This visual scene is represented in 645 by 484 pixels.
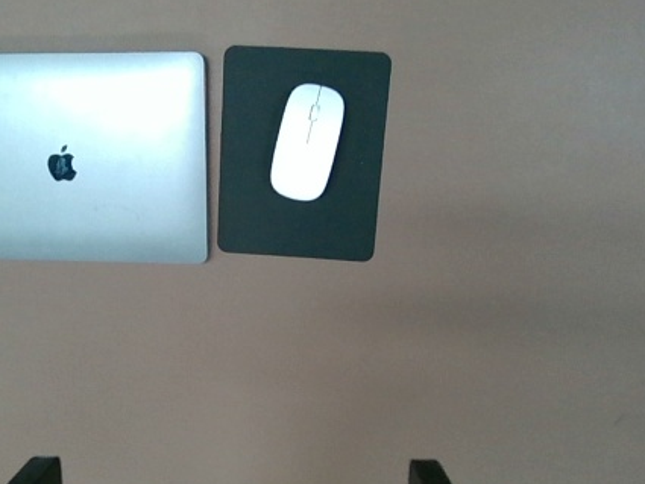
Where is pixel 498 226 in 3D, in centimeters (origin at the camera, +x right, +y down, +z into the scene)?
(17.8, -1.5, 61.8)

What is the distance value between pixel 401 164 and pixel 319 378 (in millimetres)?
245

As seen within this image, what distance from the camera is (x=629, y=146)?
60.6cm

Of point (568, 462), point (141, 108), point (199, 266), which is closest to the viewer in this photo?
point (141, 108)

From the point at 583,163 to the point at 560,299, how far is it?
0.14 metres

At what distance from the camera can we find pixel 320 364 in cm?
64.2

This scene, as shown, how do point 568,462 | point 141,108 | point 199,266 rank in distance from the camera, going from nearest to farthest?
point 141,108 → point 199,266 → point 568,462

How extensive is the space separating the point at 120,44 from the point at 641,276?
0.58 metres

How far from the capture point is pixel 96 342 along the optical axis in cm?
63.2

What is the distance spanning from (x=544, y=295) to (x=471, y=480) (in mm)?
226

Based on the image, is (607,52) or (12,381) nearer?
(607,52)

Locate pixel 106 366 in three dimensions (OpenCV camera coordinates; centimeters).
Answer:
(-24.2, 14.0, 63.7)

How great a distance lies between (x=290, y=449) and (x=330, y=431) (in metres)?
0.05

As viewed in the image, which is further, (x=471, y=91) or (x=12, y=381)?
(x=12, y=381)

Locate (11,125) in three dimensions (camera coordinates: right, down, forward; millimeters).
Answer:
(-320, -121, 583)

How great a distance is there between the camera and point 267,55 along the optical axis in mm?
583

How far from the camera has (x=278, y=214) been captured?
61.2cm

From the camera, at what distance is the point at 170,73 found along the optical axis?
22.67 inches

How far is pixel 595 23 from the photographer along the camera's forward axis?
58.5 cm

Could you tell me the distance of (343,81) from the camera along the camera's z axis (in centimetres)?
58.9

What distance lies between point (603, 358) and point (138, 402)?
509 millimetres

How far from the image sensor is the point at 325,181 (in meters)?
0.59
